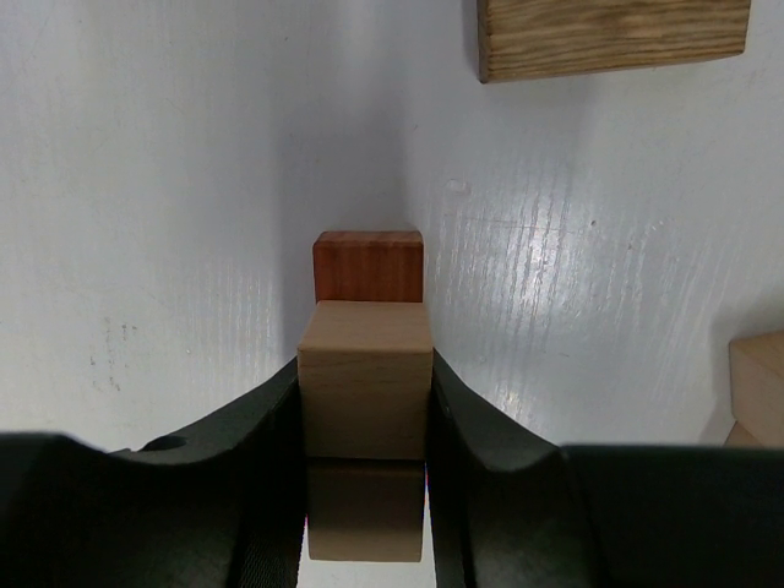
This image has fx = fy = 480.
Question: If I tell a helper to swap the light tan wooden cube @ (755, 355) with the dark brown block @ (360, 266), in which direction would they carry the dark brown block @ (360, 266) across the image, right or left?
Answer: Right.

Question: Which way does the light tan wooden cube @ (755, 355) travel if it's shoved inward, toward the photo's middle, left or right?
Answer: Left.

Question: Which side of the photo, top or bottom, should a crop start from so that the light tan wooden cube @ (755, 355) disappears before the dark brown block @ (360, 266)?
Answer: Bottom.

